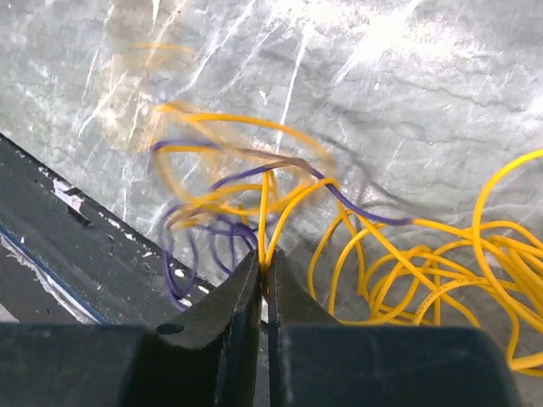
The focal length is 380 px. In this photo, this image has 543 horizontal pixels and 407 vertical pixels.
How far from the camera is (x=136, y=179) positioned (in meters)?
0.196

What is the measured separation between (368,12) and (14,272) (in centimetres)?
27.4

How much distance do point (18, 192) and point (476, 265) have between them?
273mm

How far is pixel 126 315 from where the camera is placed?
21.3 cm

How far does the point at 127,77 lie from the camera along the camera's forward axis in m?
0.191

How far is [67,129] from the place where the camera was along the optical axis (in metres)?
0.221

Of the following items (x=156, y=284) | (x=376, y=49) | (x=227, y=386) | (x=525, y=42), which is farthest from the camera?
(x=156, y=284)

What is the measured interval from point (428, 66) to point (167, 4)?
4.70 inches

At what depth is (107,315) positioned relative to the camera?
0.725 feet

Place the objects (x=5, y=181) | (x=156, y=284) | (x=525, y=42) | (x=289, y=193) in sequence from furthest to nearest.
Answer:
(x=5, y=181) → (x=156, y=284) → (x=289, y=193) → (x=525, y=42)

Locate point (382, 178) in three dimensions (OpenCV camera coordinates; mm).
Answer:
(39, -9, 132)

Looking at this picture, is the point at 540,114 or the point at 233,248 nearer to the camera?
the point at 540,114

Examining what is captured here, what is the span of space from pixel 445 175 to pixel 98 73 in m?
0.178

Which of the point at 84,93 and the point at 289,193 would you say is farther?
the point at 84,93

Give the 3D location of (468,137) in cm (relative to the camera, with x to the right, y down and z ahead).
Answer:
(6.2, -2.1, 11.7)

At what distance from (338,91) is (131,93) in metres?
0.110

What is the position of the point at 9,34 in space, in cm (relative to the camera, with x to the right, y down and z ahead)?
(-16.4, -10.6, 24.0)

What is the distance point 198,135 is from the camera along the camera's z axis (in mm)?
172

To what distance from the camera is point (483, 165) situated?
116 millimetres

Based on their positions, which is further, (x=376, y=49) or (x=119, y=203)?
(x=119, y=203)

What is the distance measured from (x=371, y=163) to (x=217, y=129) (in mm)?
70

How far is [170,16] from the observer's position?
17.2 cm

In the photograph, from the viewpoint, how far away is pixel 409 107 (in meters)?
0.125
